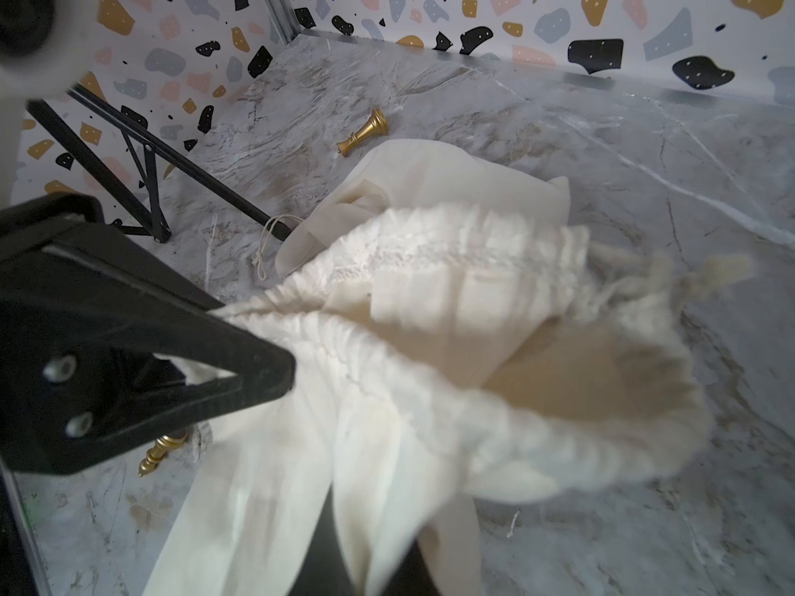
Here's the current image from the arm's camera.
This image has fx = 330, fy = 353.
**Question:** Horizontally speaking, is the pale drawstring at (287, 216) right of the tool tip? True or false?
**Answer:** false

**Question:** What's the approach-axis offset to the pale drawstring at (287, 216) from the fingertips?
**Answer:** roughly 35.0 cm

